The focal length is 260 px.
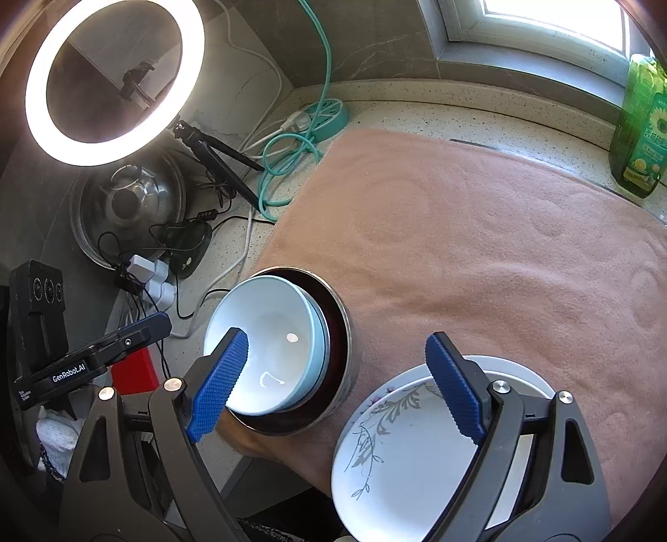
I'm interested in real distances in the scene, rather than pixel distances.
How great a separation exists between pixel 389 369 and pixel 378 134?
0.300 metres

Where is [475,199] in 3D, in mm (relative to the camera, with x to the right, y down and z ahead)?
(145, -68, 231)

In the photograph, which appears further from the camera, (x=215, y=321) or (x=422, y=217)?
(x=422, y=217)

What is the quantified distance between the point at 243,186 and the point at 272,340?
280mm

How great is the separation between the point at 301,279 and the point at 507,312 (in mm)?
178

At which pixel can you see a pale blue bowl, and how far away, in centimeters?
(275, 333), 19.7 centimeters

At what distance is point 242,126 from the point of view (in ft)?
1.479

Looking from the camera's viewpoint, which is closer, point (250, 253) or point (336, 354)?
point (336, 354)

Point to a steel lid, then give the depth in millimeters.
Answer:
(125, 208), 411 millimeters

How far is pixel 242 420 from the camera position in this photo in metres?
0.172

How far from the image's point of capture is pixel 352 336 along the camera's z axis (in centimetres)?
17.2

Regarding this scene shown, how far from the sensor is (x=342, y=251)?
0.274 meters

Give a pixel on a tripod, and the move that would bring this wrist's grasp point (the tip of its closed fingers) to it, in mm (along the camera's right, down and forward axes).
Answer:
[221, 167], offset (-177, -189, 224)

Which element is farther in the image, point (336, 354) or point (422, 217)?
point (422, 217)

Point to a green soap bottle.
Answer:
(642, 125)

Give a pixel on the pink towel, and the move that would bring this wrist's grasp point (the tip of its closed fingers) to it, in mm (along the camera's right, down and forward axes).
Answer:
[479,233], offset (138, -67, 87)

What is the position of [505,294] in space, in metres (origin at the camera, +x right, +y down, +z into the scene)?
(0.147, 0.024, 0.186)

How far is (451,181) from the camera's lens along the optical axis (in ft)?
0.822

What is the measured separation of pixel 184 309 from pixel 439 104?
0.578 meters

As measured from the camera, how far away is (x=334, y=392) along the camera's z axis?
0.165m

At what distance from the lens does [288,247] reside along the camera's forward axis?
1.009 feet

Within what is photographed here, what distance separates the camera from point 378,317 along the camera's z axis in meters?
0.231
